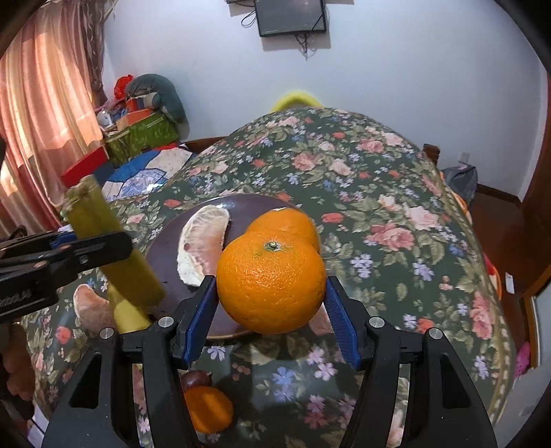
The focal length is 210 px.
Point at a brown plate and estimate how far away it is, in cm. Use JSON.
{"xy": [243, 207], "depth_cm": 26.7}
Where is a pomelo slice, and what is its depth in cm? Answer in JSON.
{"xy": [201, 237], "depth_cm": 22.2}
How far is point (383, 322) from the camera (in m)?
0.070
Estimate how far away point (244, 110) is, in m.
1.302
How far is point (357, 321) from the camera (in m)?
0.074
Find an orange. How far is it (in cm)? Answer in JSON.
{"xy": [270, 274], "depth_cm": 9.3}
